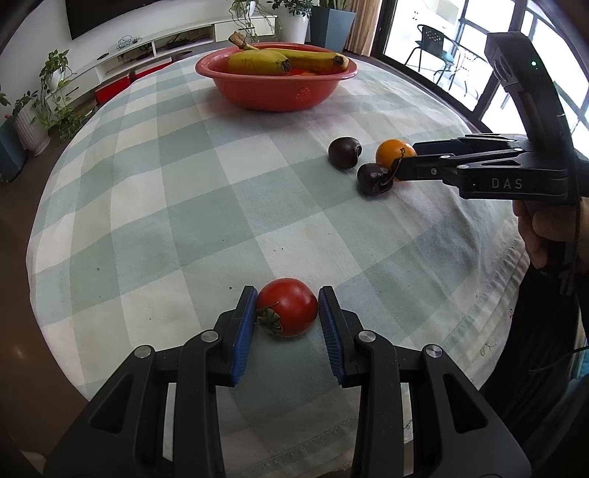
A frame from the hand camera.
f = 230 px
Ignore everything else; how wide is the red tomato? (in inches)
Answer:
1.2
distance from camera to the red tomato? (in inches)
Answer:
3.9
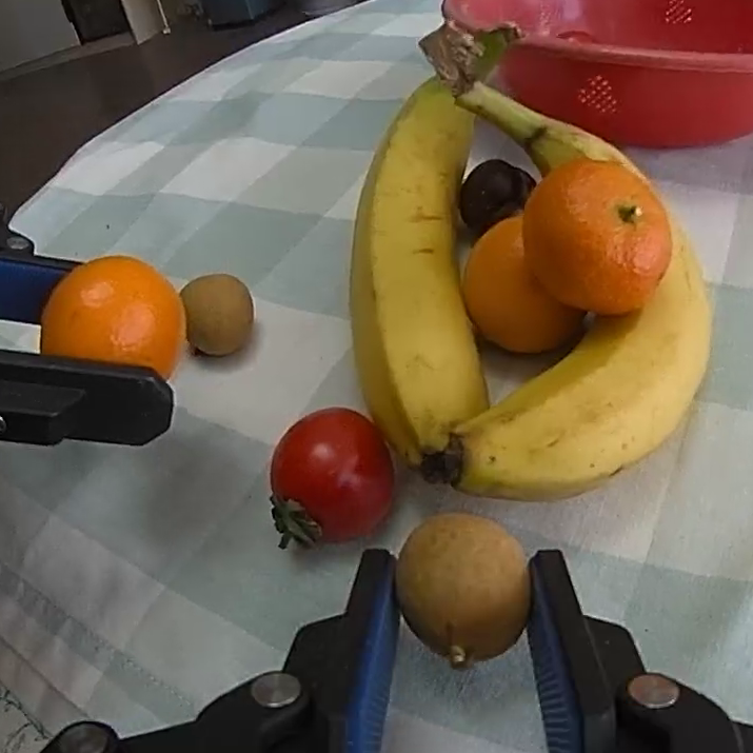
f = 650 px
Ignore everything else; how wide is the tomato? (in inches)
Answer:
1.1
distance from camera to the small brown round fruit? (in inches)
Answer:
4.1
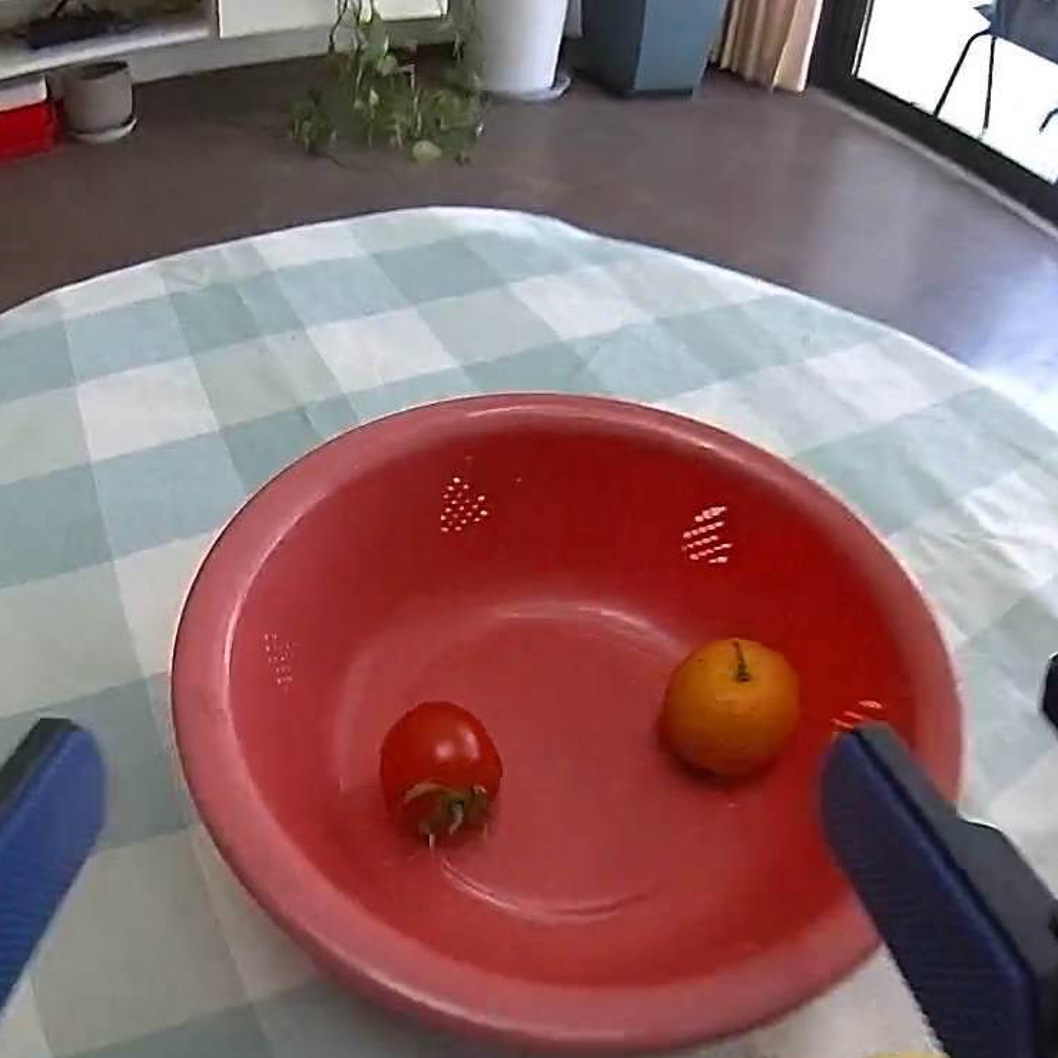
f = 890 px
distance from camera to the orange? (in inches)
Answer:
8.9
